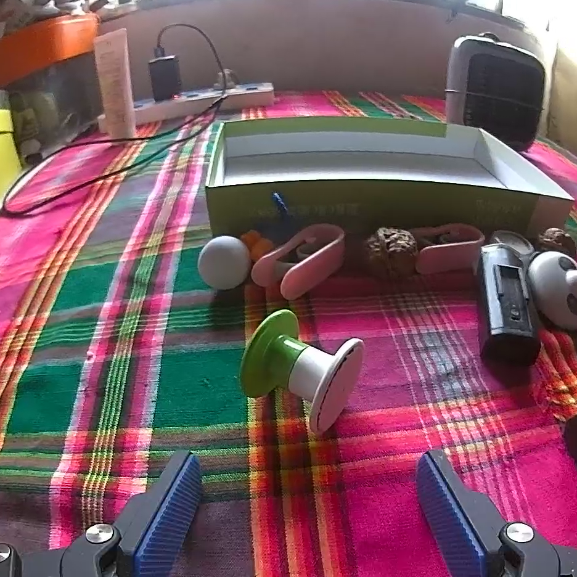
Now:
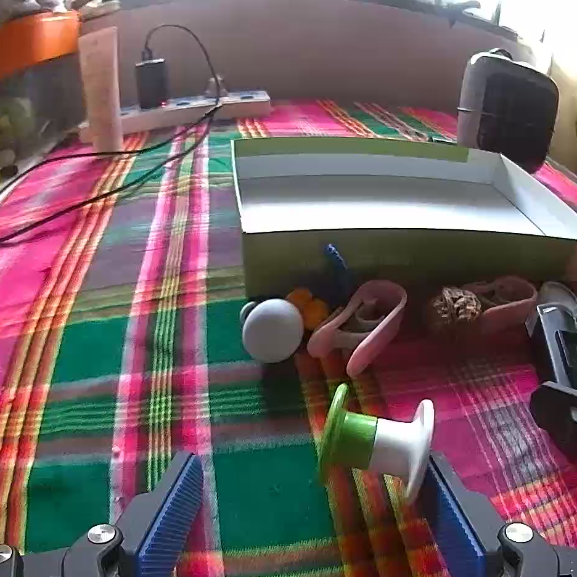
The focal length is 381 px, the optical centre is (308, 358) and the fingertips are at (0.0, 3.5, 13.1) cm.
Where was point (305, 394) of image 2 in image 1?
[246, 313]
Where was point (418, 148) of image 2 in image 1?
[401, 124]
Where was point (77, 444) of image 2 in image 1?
[62, 351]
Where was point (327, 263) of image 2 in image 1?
[276, 210]
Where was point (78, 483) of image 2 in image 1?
[56, 379]
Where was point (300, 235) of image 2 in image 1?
[254, 187]
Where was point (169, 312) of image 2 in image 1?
[151, 257]
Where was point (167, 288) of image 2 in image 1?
[153, 240]
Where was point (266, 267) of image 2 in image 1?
[225, 215]
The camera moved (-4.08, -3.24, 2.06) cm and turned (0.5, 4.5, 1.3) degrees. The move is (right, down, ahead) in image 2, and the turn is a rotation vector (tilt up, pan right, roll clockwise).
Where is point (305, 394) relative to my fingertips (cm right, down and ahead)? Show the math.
Match in image 1: (246, 313)
Lens distortion: small
Corrected for the turn = (246, 313) rotated by (-0.5, -4.5, -1.3) degrees = (214, 317)
Shift in x = 214 - 305 = -91 px
Pixels from centre = 214 - 308 = -94 px
Depth = (focal length × move right - pixels from centre × move ahead) / shift = (381 × (-4.08) - (-94) × 2.06) / (-91) = (-1554.48 - (-193.64)) / (-91) = -1360.84 / (-91) = 15.0 cm
Right of the camera = (x - centre x) × depth / focal length = (305 - 308) × 15.0 / 381 = -0.1 cm
Down from the camera = (y - centre y) × depth / focal length = (394 - 358) × 15.0 / 381 = 1.4 cm
Offset = (right, down, depth) - fingertips = (-0.1, 1.4, 15.0) - (0.0, 3.5, 13.1) = (-0.1, -2.1, 1.9) cm
Is that point where the fingertips would close? no
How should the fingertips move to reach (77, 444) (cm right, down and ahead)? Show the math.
Match in image 1: (62, 351)
Lens distortion: too large to triangulate
Estimated depth ≈ 12.5 cm
Right of the camera ≈ -8.9 cm
Down from the camera ≈ 3.3 cm
Offset = (right, down, depth) - fingertips = (-8.9, 3.3, 12.5) - (0.0, 3.5, 13.1) = (-8.9, -0.2, -0.6) cm
Is that point where the fingertips would close? no
